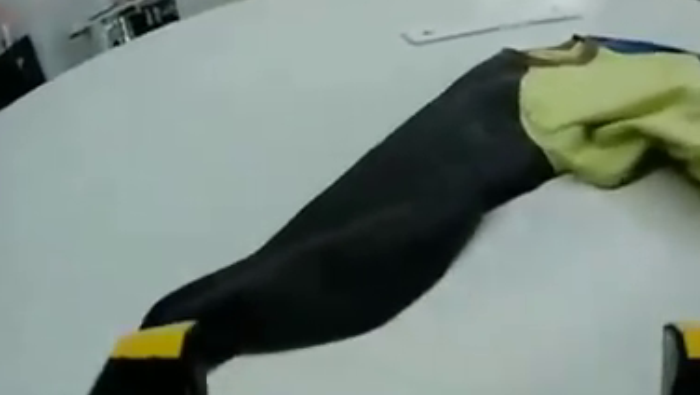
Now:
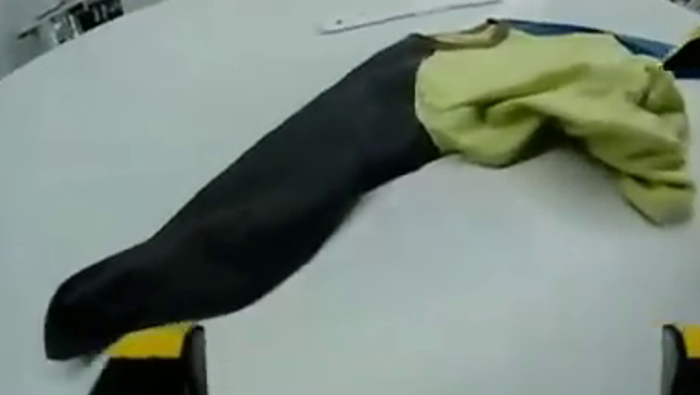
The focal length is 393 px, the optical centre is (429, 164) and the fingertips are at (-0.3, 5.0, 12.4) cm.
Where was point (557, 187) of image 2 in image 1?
[662, 208]
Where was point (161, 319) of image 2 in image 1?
[279, 341]
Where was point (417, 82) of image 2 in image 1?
[521, 100]
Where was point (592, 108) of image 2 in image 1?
[693, 132]
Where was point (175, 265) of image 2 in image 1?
[286, 285]
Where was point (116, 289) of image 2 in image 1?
[225, 310]
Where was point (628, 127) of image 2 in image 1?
out of view
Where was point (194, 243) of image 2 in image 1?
[308, 261]
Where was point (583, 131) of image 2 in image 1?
[688, 154]
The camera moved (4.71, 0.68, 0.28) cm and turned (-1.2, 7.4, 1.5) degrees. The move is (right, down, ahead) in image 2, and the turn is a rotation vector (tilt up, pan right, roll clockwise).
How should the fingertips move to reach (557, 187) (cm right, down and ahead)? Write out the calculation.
Same point in image 1: (662, 208)
Lens distortion: too large to triangulate
Estimated depth ≈ 26.0 cm
Right of the camera ≈ 8.8 cm
Down from the camera ≈ 1.6 cm
Offset = (right, down, depth) - fingertips = (8.8, 1.6, 26.0) - (-0.3, 5.0, 12.4) = (9.1, -3.4, 13.6) cm
Between the fingers? no
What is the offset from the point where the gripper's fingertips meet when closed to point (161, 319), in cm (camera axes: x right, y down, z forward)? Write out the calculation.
Same point in image 1: (279, 341)
Lens distortion: too large to triangulate
Estimated depth ≈ 16.7 cm
Right of the camera ≈ -14.9 cm
Down from the camera ≈ 8.6 cm
Offset = (right, down, depth) - fingertips = (-14.9, 8.6, 16.7) - (-0.3, 5.0, 12.4) = (-14.6, 3.6, 4.3) cm
Between the fingers? no
